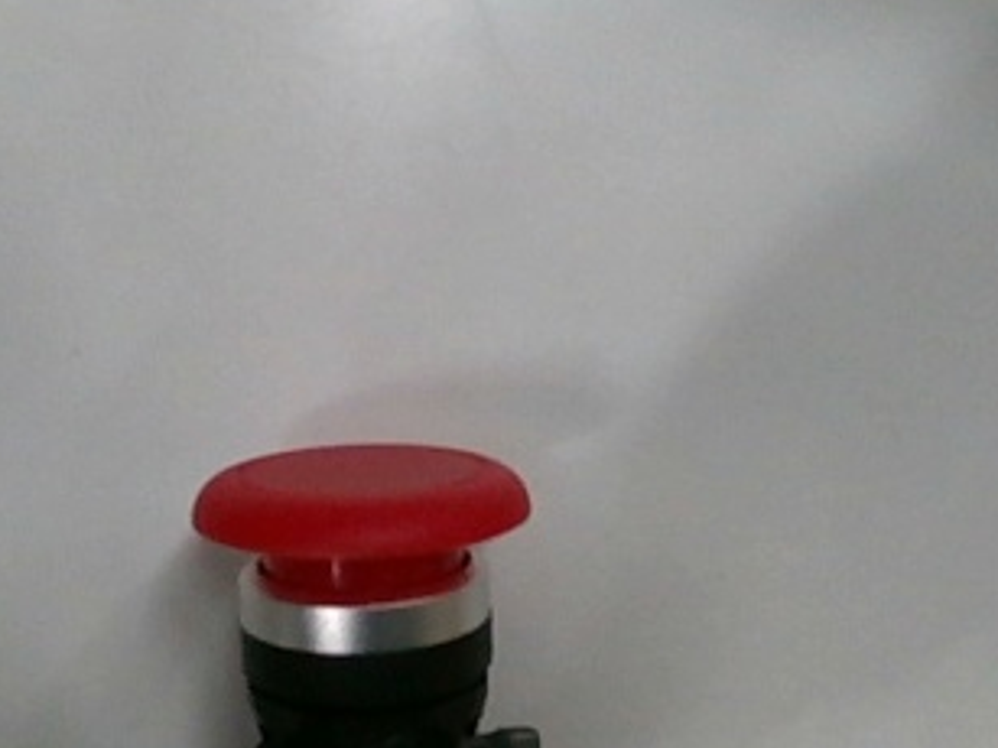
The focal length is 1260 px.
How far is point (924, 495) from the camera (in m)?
0.175
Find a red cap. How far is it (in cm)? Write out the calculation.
Location: (352, 525)
Endpoints: (193, 523), (518, 523)
Size in the image = 518 - 193 = 325 px
Physical size ≈ 3.7 cm
Distance from the camera = focal length * physical size / size in the image = 1260 * 3.7 / 325 = 14.3 cm
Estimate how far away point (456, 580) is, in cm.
14.5
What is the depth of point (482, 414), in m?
0.170
